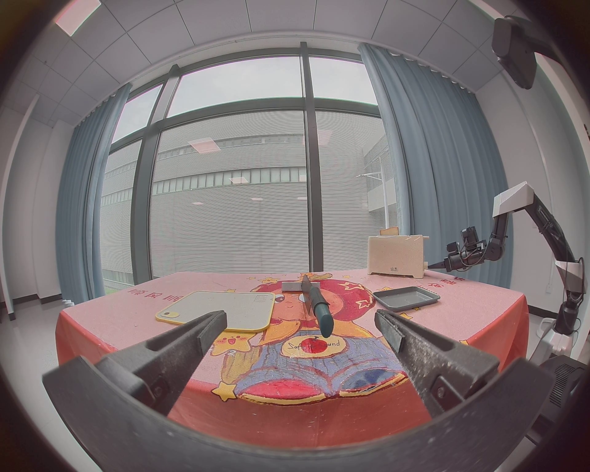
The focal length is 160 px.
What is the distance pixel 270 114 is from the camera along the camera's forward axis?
3.667 feet

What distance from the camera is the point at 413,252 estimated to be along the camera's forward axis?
0.500m

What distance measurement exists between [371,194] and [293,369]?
3.804ft

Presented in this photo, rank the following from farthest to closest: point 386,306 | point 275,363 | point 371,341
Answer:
1. point 386,306
2. point 371,341
3. point 275,363

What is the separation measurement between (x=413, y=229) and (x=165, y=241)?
1.827 m

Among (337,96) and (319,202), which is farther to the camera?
(337,96)

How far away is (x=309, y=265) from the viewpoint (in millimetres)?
1095

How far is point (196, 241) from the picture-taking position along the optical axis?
1.114m

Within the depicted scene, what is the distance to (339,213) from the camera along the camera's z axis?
1.069 meters

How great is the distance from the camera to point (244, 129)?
1.117 m

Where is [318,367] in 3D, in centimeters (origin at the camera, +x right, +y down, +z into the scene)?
(3.1, 16.6, 16.7)

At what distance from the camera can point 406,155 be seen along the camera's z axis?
33.21 inches

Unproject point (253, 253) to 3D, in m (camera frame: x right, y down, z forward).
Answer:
(-0.282, 0.128, 1.116)

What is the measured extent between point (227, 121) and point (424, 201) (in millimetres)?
1574

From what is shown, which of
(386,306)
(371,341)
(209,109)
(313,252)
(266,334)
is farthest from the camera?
(209,109)

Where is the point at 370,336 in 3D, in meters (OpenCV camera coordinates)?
(0.125, 0.164, 0.221)

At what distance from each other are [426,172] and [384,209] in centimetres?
38.4

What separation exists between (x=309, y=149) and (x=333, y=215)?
468 millimetres

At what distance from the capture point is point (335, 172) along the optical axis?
107.6cm

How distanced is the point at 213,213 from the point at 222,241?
8.76 inches

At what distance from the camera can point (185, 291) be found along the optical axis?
0.430 m

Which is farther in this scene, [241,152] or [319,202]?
[241,152]

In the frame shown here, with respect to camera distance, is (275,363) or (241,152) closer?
(275,363)
